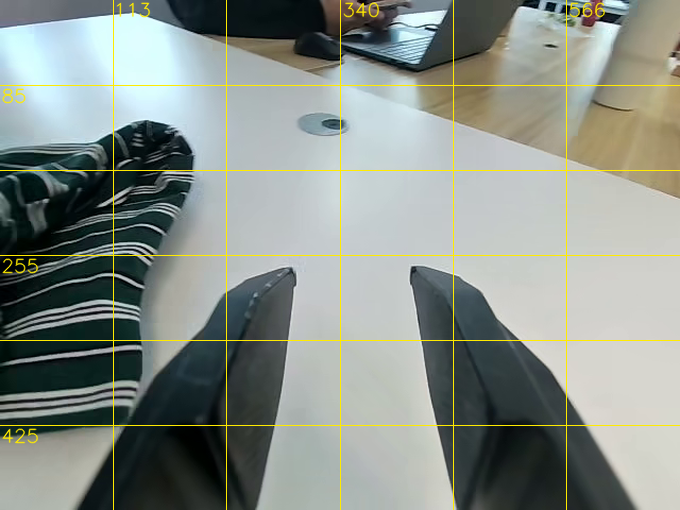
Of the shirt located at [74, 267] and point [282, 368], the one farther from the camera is the shirt located at [74, 267].
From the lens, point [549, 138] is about 40.6 centimeters away.
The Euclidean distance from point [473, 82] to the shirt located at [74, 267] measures 61.7 centimeters.
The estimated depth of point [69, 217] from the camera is 20.9 centimeters.
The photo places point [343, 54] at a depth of 59.3 centimeters.
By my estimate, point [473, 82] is 55.4 centimeters from the camera.
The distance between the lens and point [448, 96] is 49.8 centimeters.
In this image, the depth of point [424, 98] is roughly 48.3 centimeters.
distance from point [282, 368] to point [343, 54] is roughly 65.9 centimeters
